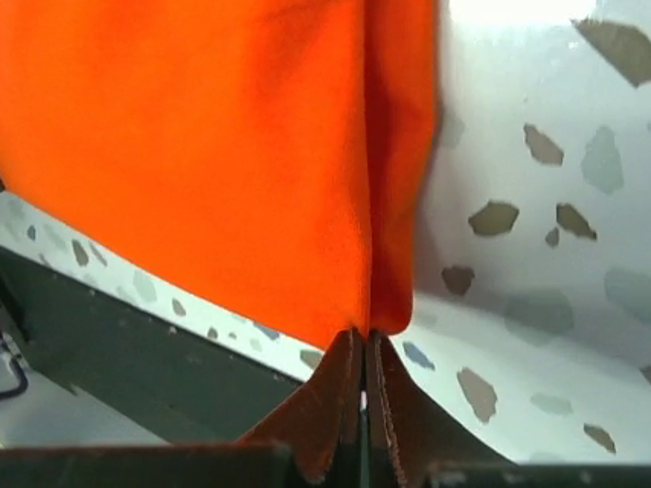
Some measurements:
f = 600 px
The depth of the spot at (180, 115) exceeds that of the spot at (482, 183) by 3.4 cm.
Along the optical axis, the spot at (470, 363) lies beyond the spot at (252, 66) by 2.6 cm.
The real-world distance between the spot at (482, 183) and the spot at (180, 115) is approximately 8.5 cm.
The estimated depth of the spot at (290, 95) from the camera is 13.9 cm.
